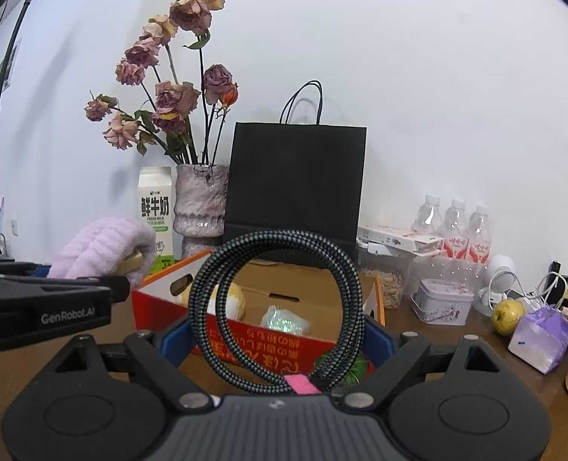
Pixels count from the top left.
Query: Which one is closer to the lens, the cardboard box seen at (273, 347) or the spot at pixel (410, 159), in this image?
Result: The cardboard box seen at (273, 347) is nearer.
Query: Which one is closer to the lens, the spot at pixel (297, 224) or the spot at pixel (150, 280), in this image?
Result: The spot at pixel (150, 280) is nearer.
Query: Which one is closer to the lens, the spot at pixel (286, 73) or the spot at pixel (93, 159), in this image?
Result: The spot at pixel (286, 73) is nearer.
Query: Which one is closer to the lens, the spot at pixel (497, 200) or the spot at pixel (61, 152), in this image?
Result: The spot at pixel (497, 200) is nearer.
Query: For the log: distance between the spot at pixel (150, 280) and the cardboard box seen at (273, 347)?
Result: About 211 mm.
